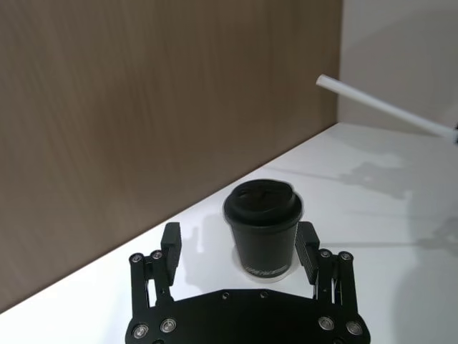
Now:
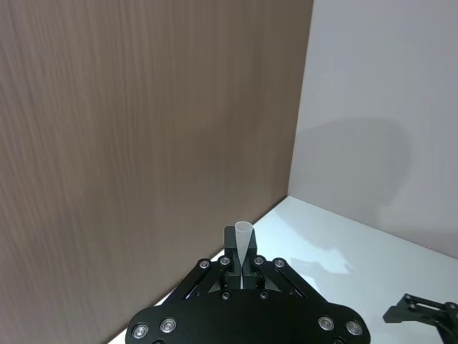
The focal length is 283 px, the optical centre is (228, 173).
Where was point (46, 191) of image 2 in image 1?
[116, 47]
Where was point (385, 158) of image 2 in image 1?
[442, 52]
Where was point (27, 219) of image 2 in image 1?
[103, 68]
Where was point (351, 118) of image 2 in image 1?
[399, 17]
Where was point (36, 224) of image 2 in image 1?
[110, 75]
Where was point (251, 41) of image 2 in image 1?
out of view
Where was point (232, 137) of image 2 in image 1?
[274, 39]
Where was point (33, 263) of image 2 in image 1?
[109, 111]
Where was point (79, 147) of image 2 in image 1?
[138, 12]
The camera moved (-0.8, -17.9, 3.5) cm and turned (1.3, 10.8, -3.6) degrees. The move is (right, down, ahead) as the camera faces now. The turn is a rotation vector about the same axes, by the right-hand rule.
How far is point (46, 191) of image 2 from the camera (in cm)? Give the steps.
Match in image 1: (116, 47)
Lens distortion: small
Corrected for the turn = (116, 47) rotated by (-1.3, -10.8, 3.6) degrees = (59, 34)
Shift in y = 34 - 191 = -157 px
Pixels from centre = 34 - 173 = -139 px
Depth = (focal length · move down - pixels from centre · move ahead) / shift = (283 · (-17.9) - (-139) · 3.5) / (-157) = (-5065.7 - (-486.5)) / (-157) = -4579.2 / (-157) = 29.2 cm
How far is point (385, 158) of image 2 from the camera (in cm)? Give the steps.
Match in image 1: (442, 52)
Lens distortion: small
Corrected for the turn = (442, 52) rotated by (-1.3, -10.8, 3.6) degrees = (372, 83)
Shift in y = 83 - 158 = -75 px
Pixels from centre = 83 - 173 = -90 px
Depth = (focal length · move down - pixels from centre · move ahead) / shift = (283 · (-17.9) - (-90) · 3.5) / (-75) = (-5065.7 - (-315)) / (-75) = -4750.7 / (-75) = 63.3 cm
